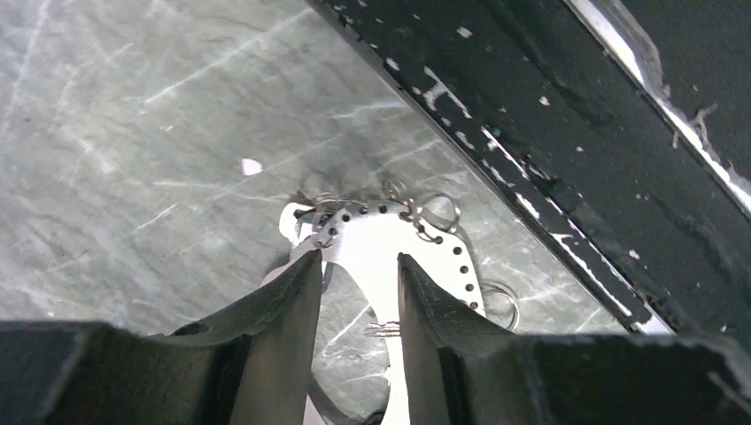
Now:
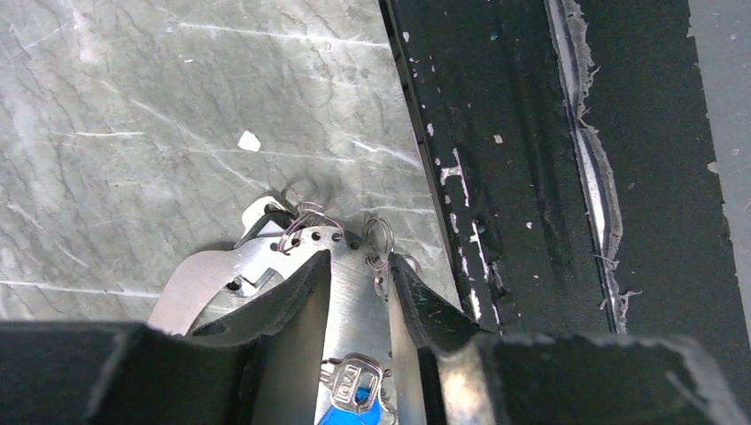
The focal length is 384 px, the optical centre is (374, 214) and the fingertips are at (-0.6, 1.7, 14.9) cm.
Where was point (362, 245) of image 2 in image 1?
[389, 205]
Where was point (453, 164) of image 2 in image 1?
[433, 83]
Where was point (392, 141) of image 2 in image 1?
[364, 96]
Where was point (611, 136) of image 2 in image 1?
out of view
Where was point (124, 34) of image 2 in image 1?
[117, 135]
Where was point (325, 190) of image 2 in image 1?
[333, 173]
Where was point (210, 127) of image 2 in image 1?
[216, 172]
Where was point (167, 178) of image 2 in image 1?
[212, 229]
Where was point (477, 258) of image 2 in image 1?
[506, 161]
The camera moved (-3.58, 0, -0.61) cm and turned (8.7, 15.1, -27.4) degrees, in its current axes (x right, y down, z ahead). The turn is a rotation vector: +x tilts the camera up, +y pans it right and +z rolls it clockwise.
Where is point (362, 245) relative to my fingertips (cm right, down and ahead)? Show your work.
In image 1: (389, 205)
Lens distortion: small
With the camera's turn undone = (389, 205) rotated by (-8.7, -15.1, 27.4) degrees = (278, 246)
Disparity in x = 278 - 362 = -84 px
Pixels from centre = 278 - 374 = -96 px
Depth = (focal length · move right - pixels from centre · move ahead) / disparity = (384 · (-3.58) - (-96) · (-0.61)) / (-84) = (-1374.72 - 58.56) / (-84) = -1433.28 / (-84) = 17.1 cm
Right of the camera = (x - centre x) · depth / focal length = (362 - 374) · 17.1 / 384 = -0.5 cm
Down from the camera = (y - centre y) · depth / focal length = (245 - 214) · 17.1 / 384 = 1.4 cm
Offset = (right, down, depth) - fingertips = (-0.5, 1.4, 17.1) - (-0.6, 1.7, 14.9) = (0.1, -0.3, 2.2) cm
Between the fingers? no
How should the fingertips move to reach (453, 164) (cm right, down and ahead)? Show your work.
In image 1: (433, 83)
Lens distortion: small
With the camera's turn undone = (433, 83) rotated by (-8.7, -15.1, 27.4) degrees = (372, 162)
Disparity in x = 372 - 453 = -81 px
Pixels from centre = 372 - 374 = -2 px
Depth = (focal length · move right - pixels from centre · move ahead) / disparity = (384 · (-3.58) - (-2) · (-0.61)) / (-81) = (-1374.72 - 1.22) / (-81) = -1375.94 / (-81) = 17.0 cm
Right of the camera = (x - centre x) · depth / focal length = (453 - 374) · 17.0 / 384 = 3.5 cm
Down from the camera = (y - centre y) · depth / focal length = (164 - 214) · 17.0 / 384 = -2.2 cm
Offset = (right, down, depth) - fingertips = (3.5, -2.2, 17.0) - (-0.6, 1.7, 14.9) = (4.1, -3.9, 2.1) cm
Between the fingers? no
